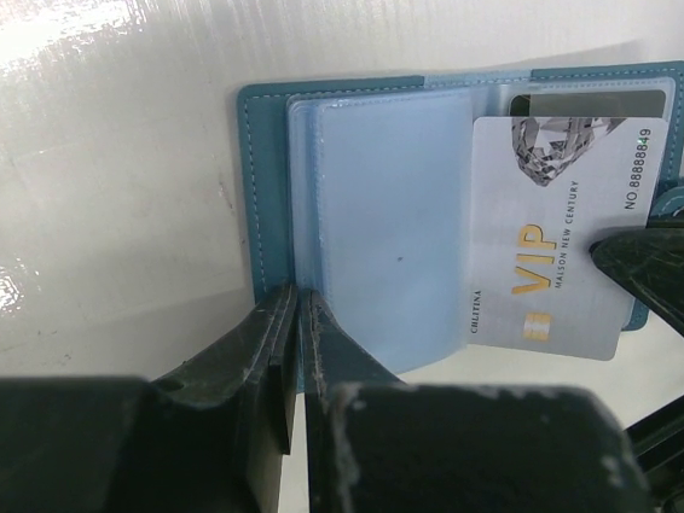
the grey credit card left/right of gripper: right
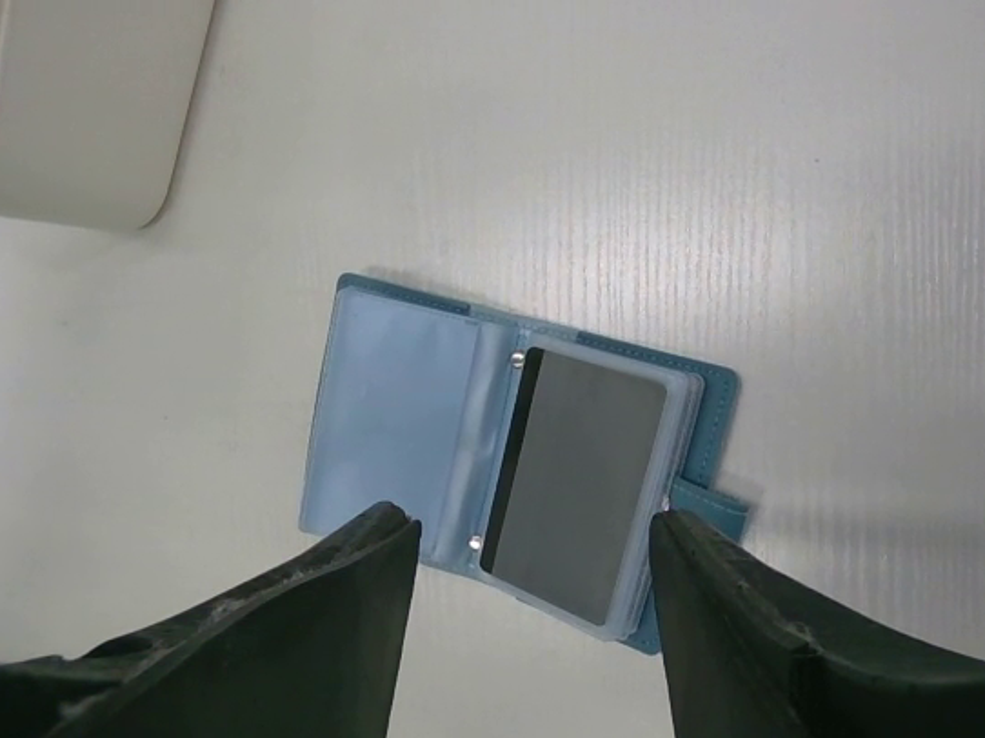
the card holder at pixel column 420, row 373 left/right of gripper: left
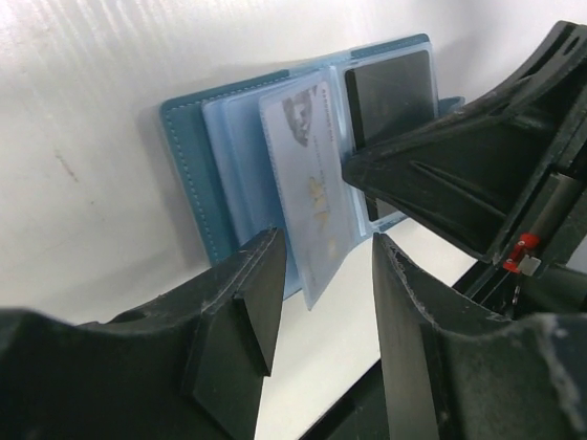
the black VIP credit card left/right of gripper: right
